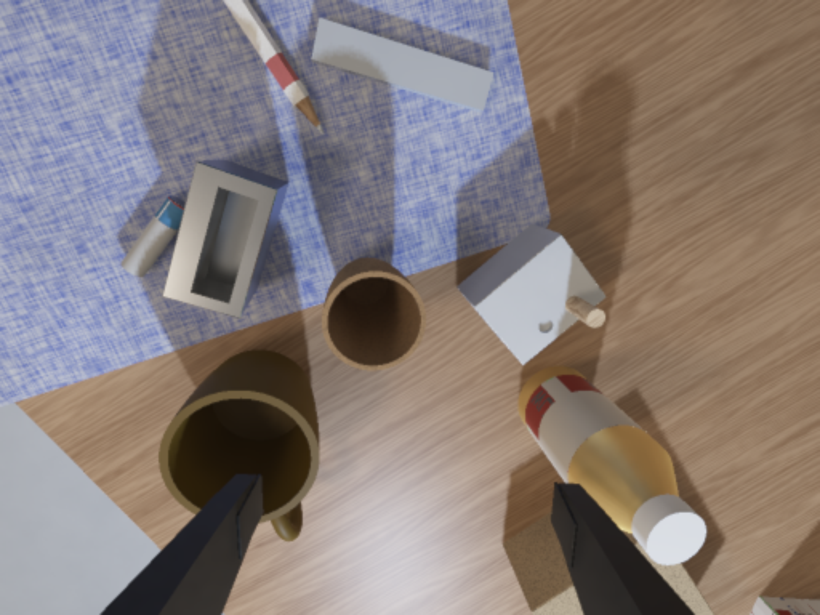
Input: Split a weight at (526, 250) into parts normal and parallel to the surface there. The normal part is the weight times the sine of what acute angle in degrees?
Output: 1
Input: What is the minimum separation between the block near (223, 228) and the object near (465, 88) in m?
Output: 0.068
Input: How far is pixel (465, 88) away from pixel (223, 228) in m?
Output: 0.158
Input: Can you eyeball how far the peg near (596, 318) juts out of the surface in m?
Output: 0.028
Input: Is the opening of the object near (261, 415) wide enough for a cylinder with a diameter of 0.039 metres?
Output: Yes
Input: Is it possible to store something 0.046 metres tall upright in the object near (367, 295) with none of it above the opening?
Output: Yes
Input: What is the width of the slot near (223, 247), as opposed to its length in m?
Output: 0.019
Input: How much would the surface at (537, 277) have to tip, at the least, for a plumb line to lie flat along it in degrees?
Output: 90
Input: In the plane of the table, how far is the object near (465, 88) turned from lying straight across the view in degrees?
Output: 14
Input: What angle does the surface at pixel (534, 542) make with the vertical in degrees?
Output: 0
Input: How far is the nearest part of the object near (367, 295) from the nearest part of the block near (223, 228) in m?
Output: 0.038
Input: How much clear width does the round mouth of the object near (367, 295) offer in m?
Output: 0.046
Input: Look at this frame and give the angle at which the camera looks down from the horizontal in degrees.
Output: 71
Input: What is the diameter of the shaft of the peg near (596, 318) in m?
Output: 0.011
